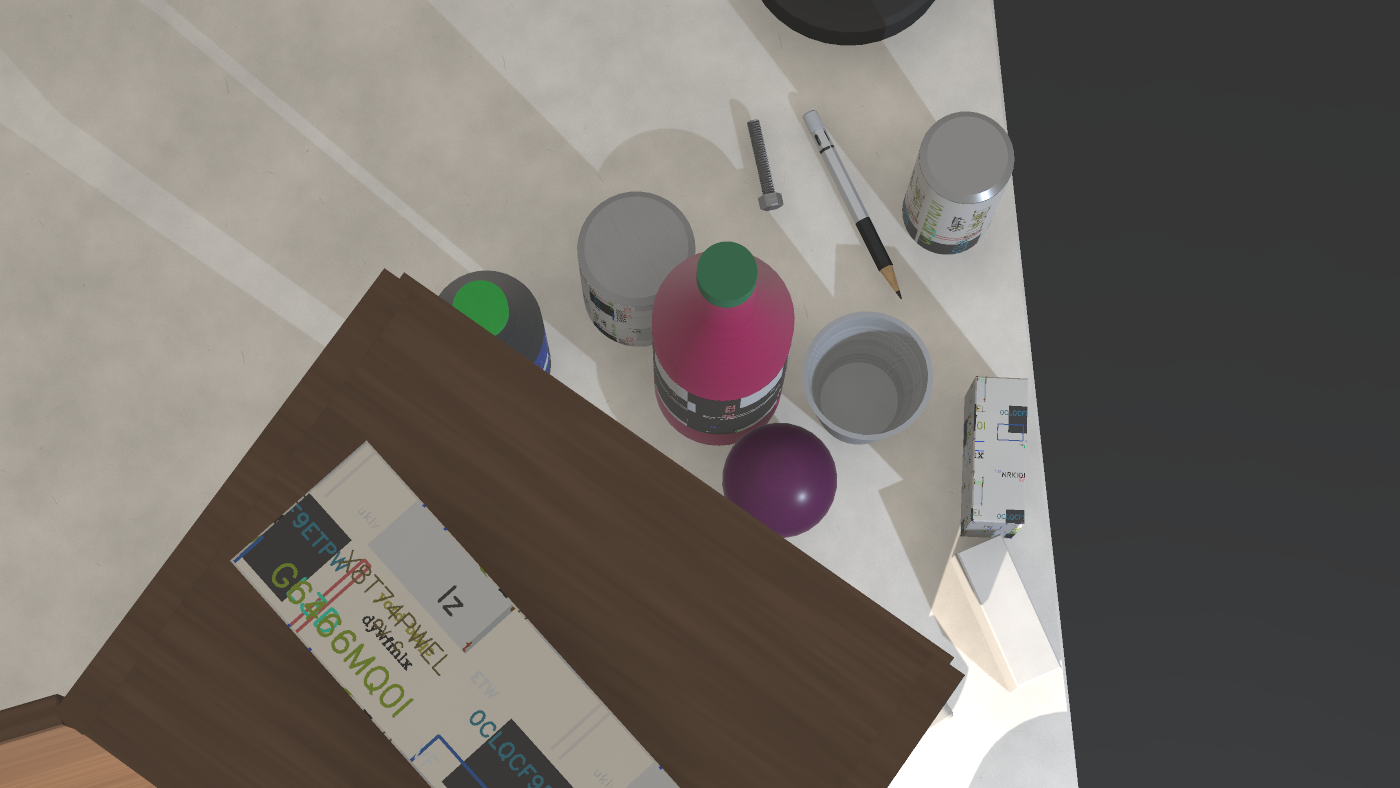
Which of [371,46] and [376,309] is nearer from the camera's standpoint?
[376,309]

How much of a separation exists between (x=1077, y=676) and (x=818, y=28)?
3.001 feet

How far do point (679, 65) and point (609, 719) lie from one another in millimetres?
835

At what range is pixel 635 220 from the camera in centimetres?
164.1

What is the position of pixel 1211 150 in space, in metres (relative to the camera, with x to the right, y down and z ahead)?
(0.450, -0.214, 2.593)

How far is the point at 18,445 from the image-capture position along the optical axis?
5.703 ft

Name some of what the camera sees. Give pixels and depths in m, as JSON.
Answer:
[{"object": "block", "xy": [1005, 613], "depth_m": 1.686}, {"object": "bottle", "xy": [721, 344], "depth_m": 1.525}]

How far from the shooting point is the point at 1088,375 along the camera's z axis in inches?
100.64

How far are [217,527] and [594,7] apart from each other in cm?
63.6

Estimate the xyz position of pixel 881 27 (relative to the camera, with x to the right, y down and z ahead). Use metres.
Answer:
(0.108, -0.218, 1.756)

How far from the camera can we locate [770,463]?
167.4 cm

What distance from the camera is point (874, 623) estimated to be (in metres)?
1.237

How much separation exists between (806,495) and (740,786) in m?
0.465

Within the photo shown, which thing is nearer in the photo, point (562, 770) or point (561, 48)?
point (562, 770)

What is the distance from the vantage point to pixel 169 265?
1759 mm

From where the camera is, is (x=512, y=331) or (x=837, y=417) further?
(x=837, y=417)

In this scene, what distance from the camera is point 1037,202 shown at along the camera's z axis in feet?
8.476

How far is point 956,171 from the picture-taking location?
1.635 meters
